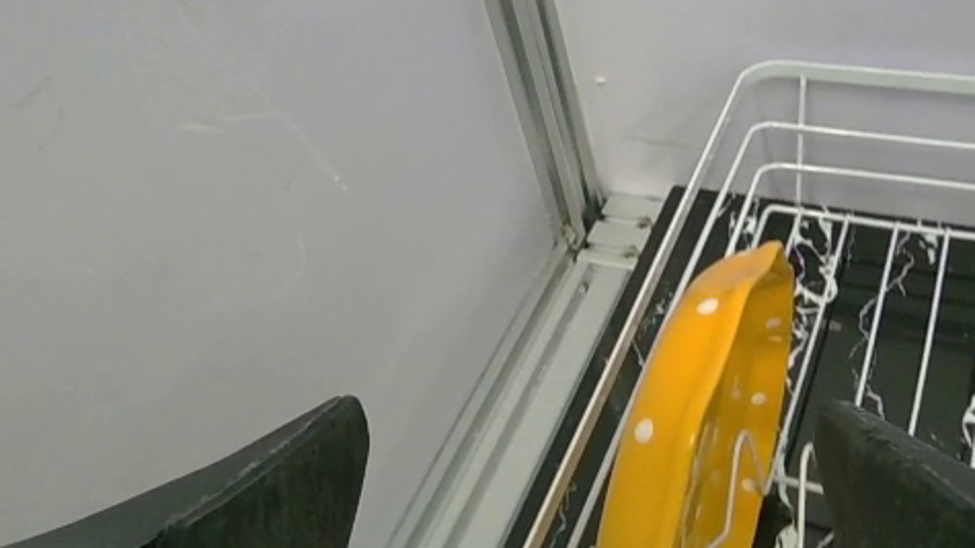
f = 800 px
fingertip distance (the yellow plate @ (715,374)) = 4 inches
